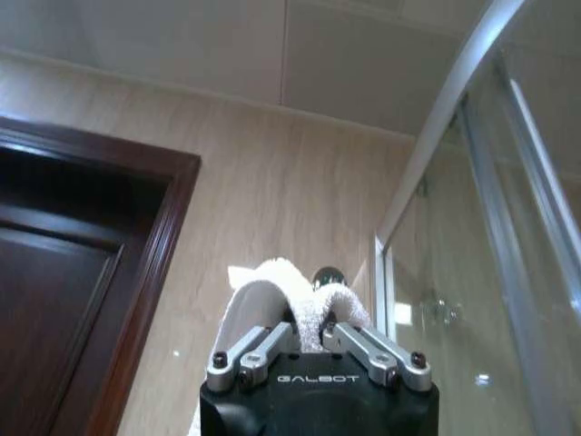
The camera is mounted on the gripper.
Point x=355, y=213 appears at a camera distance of 75 centimeters.
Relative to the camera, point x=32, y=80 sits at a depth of 84 centimeters.
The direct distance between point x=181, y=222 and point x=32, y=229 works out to 39 centimeters.
